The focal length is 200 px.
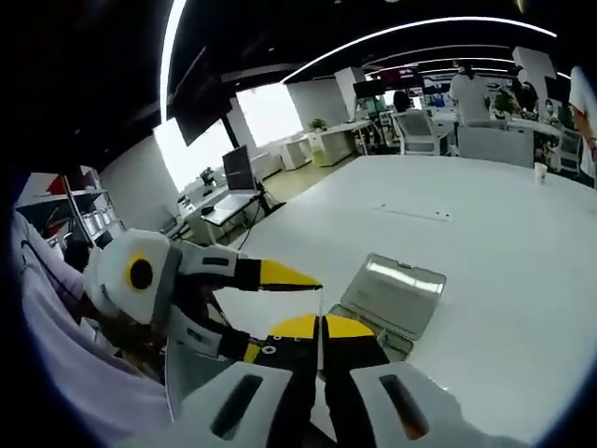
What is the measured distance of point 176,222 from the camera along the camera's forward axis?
125.20 inches

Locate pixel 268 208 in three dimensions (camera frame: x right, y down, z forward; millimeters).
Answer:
(-262, -113, 1129)

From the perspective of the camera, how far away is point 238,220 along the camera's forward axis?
2.65 meters

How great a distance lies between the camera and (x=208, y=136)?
368.5cm

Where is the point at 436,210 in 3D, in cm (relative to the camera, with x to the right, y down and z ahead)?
(38.7, -5.5, 53.3)

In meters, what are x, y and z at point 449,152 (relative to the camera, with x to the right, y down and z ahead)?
(1.517, -0.840, 1.694)

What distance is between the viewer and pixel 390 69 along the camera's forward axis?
6.413ft

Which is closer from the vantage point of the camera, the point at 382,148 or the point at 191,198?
the point at 191,198

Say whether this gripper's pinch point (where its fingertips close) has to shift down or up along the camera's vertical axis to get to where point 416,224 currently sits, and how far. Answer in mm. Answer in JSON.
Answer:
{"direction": "up", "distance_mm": 65}

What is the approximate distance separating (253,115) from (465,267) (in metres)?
5.25

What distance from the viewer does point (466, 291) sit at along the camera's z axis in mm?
286

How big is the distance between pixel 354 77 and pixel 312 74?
1.29m

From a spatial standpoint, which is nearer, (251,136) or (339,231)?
(339,231)

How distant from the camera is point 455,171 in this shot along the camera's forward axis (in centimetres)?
69.5

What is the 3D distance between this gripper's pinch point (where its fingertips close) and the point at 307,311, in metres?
0.30

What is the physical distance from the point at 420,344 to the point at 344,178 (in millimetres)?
897

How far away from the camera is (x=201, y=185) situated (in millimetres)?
2503

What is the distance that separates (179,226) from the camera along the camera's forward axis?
3.05m

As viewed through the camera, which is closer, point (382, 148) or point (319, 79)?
point (382, 148)

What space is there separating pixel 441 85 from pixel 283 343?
6.86 m

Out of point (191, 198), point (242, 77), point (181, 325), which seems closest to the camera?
point (181, 325)

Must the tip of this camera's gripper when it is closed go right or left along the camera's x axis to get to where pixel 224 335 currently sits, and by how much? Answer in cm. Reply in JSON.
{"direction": "left", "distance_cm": 7.8}

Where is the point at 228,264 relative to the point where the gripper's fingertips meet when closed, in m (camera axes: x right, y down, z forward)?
(-0.080, -0.026, 0.020)

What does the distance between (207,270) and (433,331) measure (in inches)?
13.75

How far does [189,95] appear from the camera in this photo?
672 mm

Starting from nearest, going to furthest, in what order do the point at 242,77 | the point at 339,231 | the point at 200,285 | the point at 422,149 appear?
the point at 200,285 → the point at 339,231 → the point at 422,149 → the point at 242,77

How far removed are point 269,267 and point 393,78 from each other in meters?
3.08
